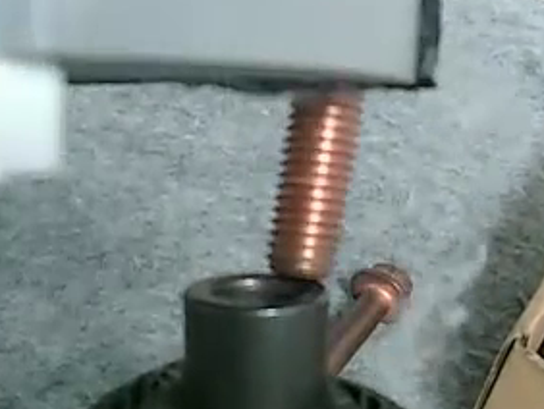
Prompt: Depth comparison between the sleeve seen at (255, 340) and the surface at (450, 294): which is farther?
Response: the surface at (450, 294)

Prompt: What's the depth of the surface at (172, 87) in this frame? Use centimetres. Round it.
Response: 36 cm

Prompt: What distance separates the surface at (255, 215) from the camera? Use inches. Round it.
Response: 12 in

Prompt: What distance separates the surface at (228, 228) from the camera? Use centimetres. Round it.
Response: 29 cm

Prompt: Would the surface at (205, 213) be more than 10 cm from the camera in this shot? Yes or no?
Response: yes

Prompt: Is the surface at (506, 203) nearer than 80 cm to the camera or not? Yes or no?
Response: yes

